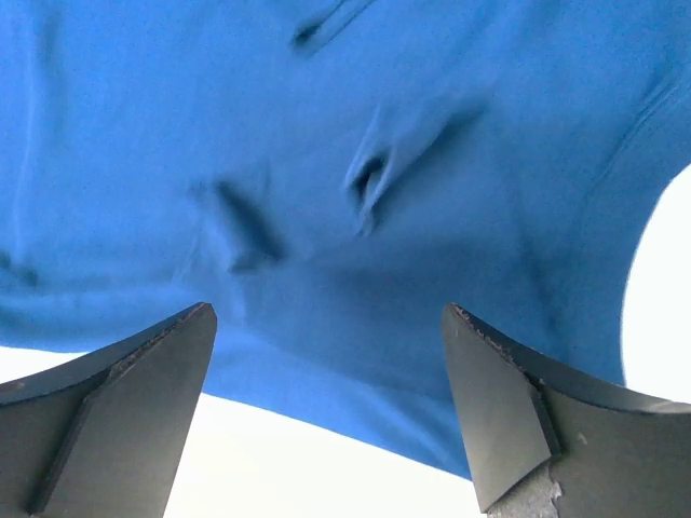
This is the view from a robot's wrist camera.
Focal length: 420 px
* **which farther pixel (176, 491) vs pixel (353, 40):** pixel (176, 491)
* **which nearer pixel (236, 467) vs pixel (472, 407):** pixel (472, 407)
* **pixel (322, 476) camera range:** 28.3 cm
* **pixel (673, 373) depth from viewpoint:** 18.4 cm
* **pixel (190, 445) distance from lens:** 32.3 cm
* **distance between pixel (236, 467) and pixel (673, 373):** 27.8 cm
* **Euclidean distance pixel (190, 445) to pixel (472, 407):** 27.7 cm
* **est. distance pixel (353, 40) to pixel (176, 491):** 36.4 cm
